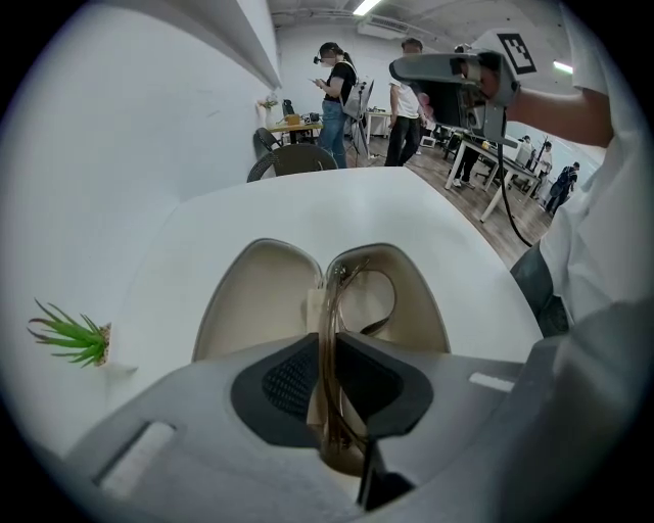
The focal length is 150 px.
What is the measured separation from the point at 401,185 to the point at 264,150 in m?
1.61

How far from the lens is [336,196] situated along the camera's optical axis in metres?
0.26

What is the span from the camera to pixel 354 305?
14.5 centimetres

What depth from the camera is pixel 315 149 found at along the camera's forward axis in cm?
87.9

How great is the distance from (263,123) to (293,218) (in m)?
1.69

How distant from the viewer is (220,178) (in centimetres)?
53.3

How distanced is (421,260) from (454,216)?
0.14 meters

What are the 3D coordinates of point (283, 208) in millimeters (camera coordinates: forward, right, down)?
(246, -73, -83)

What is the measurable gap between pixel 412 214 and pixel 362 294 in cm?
16.9

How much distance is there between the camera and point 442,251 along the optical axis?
18.3cm

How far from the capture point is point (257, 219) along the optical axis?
23.3 centimetres

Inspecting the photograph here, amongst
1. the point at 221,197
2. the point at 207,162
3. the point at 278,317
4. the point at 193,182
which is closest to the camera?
the point at 278,317

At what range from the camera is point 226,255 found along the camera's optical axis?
0.614 ft

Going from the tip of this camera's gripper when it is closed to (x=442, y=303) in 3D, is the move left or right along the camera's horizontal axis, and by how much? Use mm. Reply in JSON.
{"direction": "right", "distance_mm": 121}

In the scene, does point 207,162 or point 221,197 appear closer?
point 221,197

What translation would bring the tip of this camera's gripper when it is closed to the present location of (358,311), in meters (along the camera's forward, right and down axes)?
(0.033, 0.022, -0.003)

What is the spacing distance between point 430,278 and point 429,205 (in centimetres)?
15.6

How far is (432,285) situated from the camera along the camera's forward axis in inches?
6.26

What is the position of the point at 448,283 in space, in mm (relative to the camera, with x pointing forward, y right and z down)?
(159, 147, 31)

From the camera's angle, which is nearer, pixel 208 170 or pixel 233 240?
pixel 233 240

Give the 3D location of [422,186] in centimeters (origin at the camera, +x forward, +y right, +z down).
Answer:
(28.4, 20.5, -15.6)

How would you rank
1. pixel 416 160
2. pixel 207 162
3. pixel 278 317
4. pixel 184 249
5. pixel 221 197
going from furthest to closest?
pixel 416 160 > pixel 207 162 > pixel 221 197 > pixel 184 249 > pixel 278 317

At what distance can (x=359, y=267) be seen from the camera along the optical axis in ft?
0.51

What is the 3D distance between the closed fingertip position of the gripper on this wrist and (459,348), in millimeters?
132

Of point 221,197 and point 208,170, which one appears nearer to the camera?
point 221,197

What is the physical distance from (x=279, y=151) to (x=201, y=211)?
0.86 m

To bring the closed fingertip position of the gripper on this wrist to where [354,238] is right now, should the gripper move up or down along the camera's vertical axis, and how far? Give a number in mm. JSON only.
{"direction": "up", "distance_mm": 80}
